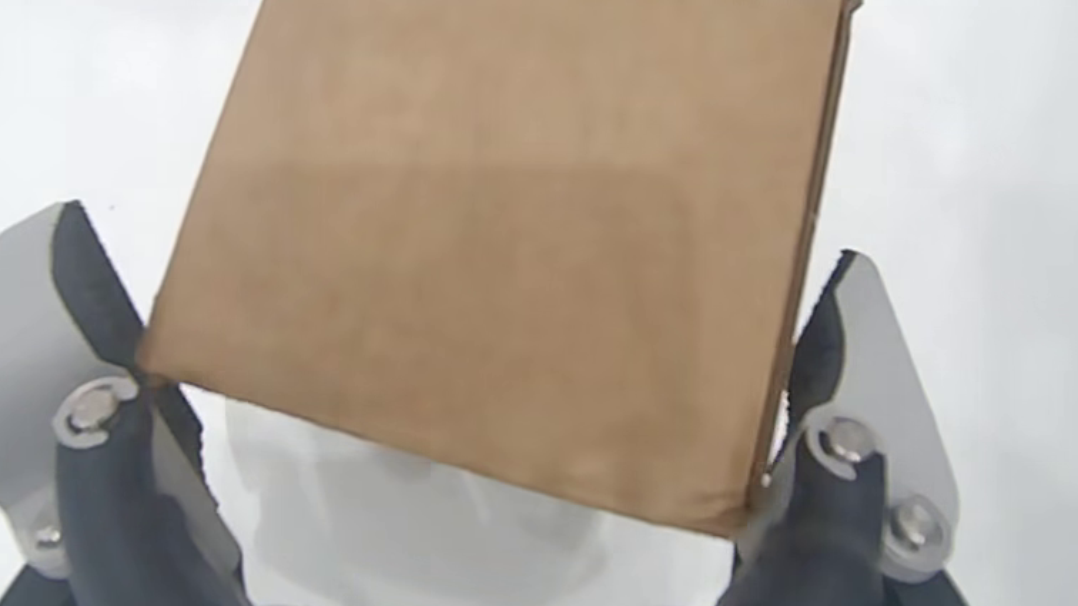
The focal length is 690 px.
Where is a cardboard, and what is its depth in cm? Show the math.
Pixel: (505, 197)
Edges: (257, 19), (819, 188)
Span in the image = sqrt((819 - 257)^2 + (188 - 19)^2) = 587 px
Actual span: about 8.1 cm
Distance = focal length * actual span / span in the image = 690 * 8.1 / 587 = 9.5 cm
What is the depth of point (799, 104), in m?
0.094
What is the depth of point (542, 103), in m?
0.092
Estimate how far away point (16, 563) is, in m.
0.153
